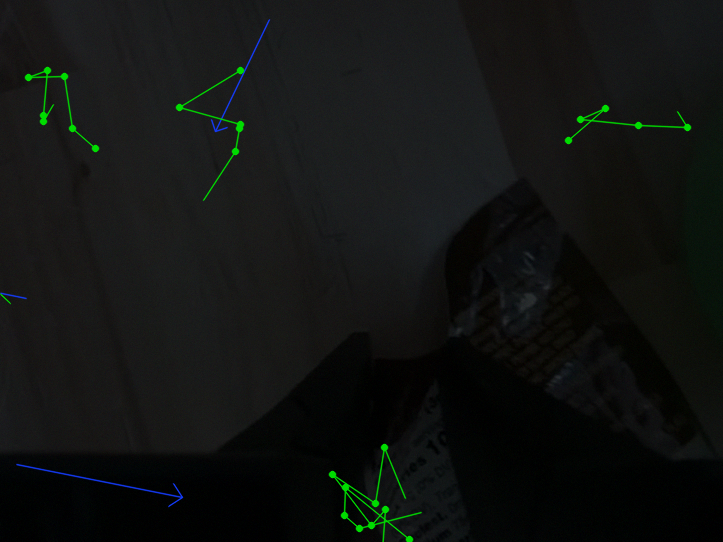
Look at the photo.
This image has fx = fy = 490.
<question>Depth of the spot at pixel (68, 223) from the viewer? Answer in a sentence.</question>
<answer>The spot at pixel (68, 223) appears at a camera distance of 99 millimetres.</answer>
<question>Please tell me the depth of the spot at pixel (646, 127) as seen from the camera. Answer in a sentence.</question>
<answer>The estimated depth of the spot at pixel (646, 127) from the camera is 101 millimetres.</answer>
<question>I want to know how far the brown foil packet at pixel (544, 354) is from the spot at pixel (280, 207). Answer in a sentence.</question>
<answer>The brown foil packet at pixel (544, 354) and the spot at pixel (280, 207) are 60 millimetres apart.</answer>
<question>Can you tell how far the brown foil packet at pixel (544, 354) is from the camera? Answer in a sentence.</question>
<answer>The brown foil packet at pixel (544, 354) sits 96 millimetres from the camera.</answer>
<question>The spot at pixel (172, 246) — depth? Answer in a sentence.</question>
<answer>The camera is separated from the spot at pixel (172, 246) by 100 millimetres.</answer>
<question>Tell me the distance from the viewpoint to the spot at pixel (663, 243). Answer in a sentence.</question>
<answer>The distance from the camera to the spot at pixel (663, 243) comes out to 101 millimetres.</answer>
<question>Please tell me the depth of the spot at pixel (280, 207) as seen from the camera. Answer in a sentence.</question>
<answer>By my estimate, the spot at pixel (280, 207) is 100 millimetres from the camera.</answer>
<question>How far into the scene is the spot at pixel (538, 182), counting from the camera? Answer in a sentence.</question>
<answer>The camera sees the spot at pixel (538, 182) at a depth of 101 millimetres.</answer>
